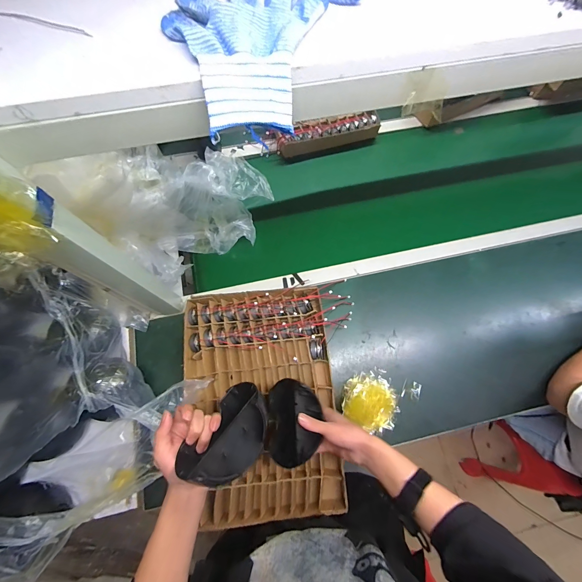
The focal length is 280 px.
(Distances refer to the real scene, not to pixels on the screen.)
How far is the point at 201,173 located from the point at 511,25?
0.647 m

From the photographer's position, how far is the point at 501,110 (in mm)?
916

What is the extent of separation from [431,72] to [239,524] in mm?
745

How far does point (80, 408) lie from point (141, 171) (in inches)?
22.03

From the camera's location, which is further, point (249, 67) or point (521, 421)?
point (521, 421)

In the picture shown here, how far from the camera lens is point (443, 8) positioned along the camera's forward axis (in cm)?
29.2

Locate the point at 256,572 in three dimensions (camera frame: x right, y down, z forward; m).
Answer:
(-0.042, 0.339, 0.336)

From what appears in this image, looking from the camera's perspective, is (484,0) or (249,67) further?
(484,0)

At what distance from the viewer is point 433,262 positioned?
732mm

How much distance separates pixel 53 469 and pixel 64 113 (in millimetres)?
670

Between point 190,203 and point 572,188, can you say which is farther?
point 572,188

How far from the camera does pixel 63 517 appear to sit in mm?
481

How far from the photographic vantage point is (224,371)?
61.2 centimetres

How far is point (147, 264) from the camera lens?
0.682 meters

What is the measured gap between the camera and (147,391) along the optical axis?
57.8 cm

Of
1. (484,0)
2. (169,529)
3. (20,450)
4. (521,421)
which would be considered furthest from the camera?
(521,421)

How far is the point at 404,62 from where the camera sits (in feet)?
0.889

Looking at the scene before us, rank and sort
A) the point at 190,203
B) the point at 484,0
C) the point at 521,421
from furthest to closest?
1. the point at 521,421
2. the point at 190,203
3. the point at 484,0

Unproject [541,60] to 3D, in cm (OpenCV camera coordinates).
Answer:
(26.3, -24.2, 29.4)

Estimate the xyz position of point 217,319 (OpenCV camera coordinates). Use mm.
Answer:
(-168, 64, 640)

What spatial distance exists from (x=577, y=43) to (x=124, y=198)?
0.791 meters

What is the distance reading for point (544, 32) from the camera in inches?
10.84

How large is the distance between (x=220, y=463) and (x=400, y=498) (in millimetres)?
274
